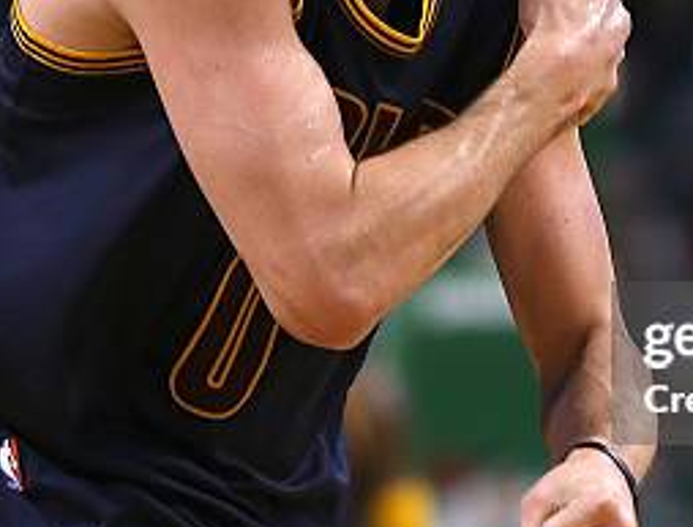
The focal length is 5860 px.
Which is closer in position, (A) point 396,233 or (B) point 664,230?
(A) point 396,233

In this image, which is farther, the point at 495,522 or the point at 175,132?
the point at 495,522

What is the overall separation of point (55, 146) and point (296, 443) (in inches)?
20.1

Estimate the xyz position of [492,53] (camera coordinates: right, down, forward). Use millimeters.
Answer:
(172, -248, 6905)

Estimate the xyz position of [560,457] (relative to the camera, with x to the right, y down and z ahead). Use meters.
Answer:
(0.25, 0.23, 6.90)

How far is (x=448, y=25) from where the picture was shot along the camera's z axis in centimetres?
680

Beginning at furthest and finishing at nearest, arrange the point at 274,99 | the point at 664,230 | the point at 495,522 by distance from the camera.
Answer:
the point at 664,230, the point at 495,522, the point at 274,99

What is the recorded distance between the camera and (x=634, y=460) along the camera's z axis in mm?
6946

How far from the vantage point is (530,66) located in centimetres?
658

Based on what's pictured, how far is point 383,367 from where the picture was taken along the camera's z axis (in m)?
14.6

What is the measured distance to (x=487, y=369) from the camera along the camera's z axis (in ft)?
48.8

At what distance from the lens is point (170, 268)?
6.53 metres

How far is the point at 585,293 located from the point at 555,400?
16cm

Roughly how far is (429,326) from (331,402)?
7.92 metres

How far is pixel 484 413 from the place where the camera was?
14.9 meters

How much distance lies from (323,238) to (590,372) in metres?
0.87

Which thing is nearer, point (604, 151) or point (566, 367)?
point (566, 367)

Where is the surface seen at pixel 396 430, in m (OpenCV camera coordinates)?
(0.12, 0.38, 13.51)

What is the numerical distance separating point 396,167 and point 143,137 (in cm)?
33

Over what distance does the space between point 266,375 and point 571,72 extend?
19.5 inches

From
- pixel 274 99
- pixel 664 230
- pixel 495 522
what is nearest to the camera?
pixel 274 99

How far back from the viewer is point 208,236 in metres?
6.54

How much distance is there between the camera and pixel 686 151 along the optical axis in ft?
79.8
